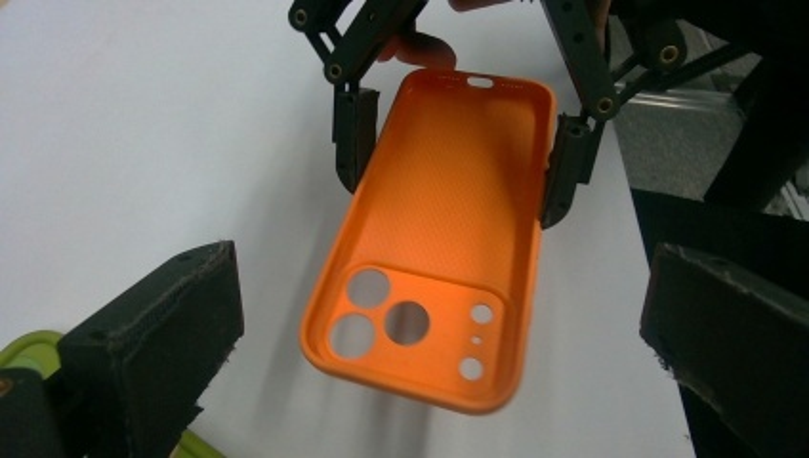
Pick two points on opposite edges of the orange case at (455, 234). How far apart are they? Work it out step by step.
Actual size ≈ 7.5 cm
Edges: (352, 205), (537, 258)
Size in the image = √((537 − 352)² + (258 − 205)²) = 192 px
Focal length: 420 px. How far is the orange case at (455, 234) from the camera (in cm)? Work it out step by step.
Distance from the camera = focal length × actual size ÷ size in the image = 420 × 7.5 ÷ 192 = 16.4 cm
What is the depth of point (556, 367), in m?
0.204
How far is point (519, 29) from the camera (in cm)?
35.9
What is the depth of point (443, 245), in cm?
16.5
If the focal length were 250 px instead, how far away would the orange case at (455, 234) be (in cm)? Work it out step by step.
Distance from the camera = focal length × actual size ÷ size in the image = 250 × 7.5 ÷ 192 = 9.8 cm
